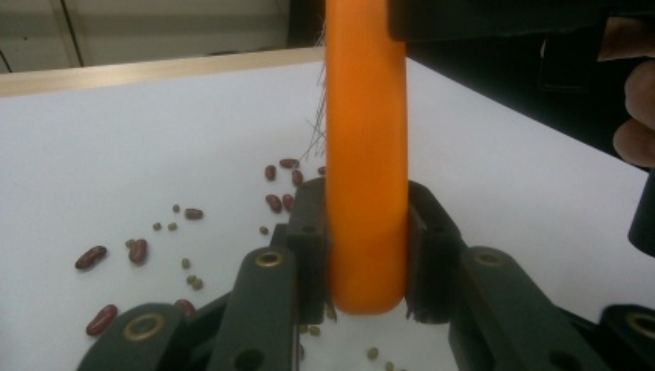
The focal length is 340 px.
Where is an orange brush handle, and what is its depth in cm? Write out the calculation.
Position in the image: (366, 88)
Edges: (328, 156), (407, 156)
Apparent size = 407 − 328 = 79 px
Actual size ≈ 1.8 cm
Distance from the camera = focal length × actual size ÷ apparent size = 340 × 1.8 ÷ 79 = 7.7 cm
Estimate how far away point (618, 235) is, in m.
0.28
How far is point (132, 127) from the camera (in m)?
0.28
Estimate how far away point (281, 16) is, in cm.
153.4
